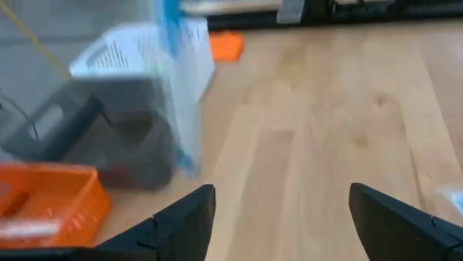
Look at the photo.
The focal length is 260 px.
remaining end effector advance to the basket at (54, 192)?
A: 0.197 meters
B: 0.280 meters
A: 0.197 meters
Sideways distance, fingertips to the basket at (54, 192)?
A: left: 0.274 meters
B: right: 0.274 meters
A: left: 0.274 meters
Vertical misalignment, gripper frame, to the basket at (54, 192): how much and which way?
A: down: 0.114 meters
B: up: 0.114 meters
A: down: 0.114 meters
